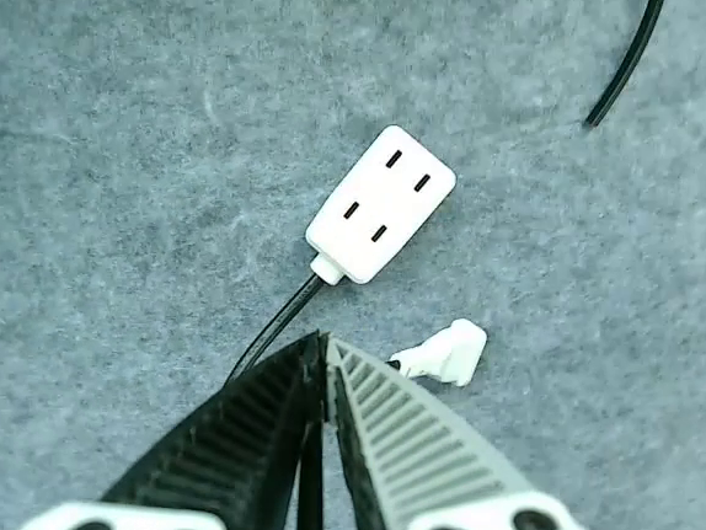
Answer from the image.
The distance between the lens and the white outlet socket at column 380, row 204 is 18.6 centimetres.
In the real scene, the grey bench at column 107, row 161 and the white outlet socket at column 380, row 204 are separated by 9.9 centimetres, point to point.
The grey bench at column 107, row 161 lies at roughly 19.9 centimetres from the camera.
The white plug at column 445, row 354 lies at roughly 21.1 centimetres from the camera.
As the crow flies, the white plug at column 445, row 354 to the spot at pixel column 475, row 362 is 1.4 centimetres.
